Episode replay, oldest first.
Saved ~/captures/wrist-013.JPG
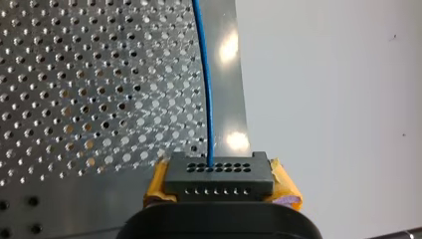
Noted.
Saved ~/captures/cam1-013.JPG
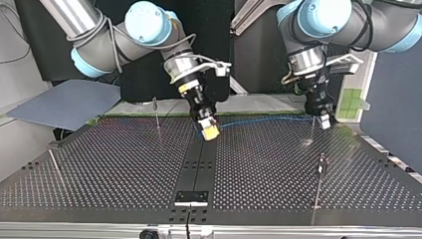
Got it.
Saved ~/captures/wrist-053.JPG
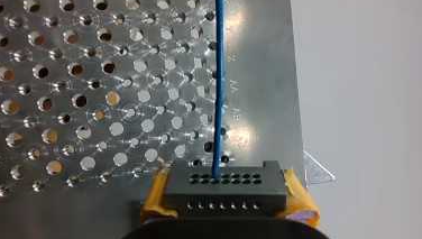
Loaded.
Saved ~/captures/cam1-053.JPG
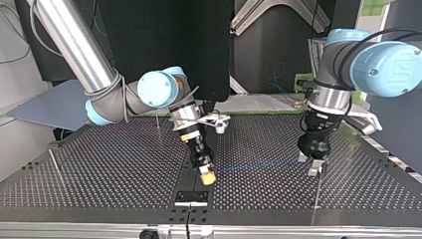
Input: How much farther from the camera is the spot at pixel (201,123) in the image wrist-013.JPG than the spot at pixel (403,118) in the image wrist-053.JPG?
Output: 7.7 cm
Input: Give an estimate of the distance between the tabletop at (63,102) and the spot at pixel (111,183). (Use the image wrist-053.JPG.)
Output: 5.9 cm
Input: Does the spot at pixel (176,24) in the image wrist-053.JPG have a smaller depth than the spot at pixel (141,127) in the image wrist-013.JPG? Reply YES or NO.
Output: YES
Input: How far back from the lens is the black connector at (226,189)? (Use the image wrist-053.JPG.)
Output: 11.1 cm
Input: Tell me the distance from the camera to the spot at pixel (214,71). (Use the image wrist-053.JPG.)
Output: 23.6 cm
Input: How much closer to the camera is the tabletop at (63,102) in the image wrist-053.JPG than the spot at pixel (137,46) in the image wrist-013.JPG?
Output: 14.1 cm
